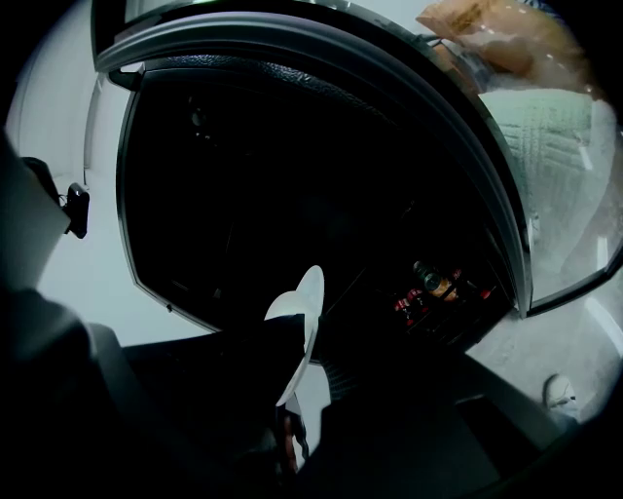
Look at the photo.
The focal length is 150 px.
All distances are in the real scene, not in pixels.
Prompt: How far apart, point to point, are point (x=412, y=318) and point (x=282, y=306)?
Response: approx. 480 millimeters

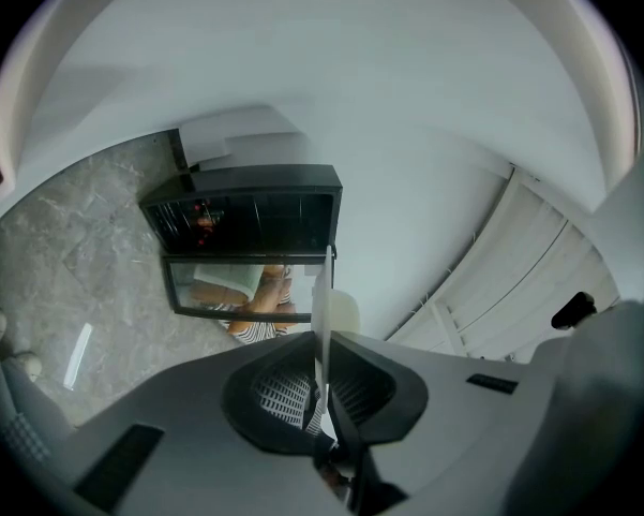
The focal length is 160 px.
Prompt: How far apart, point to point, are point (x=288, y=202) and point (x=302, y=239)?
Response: approx. 252 millimeters

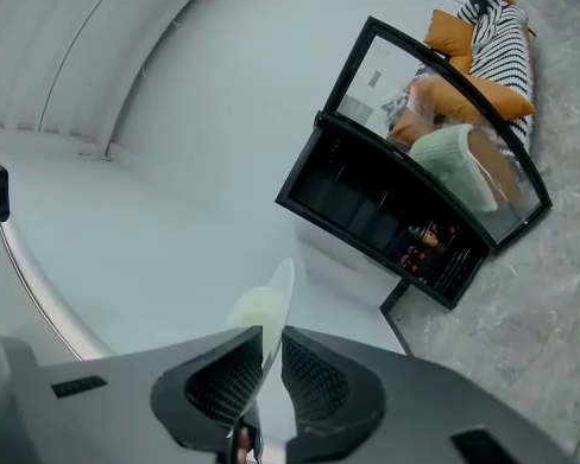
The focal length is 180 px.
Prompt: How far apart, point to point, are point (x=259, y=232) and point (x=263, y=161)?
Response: approx. 434 millimeters

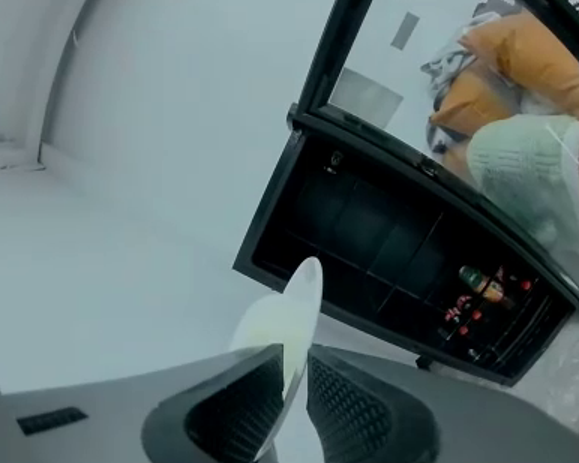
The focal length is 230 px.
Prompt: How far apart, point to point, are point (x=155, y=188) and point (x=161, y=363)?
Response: approx. 777 millimeters

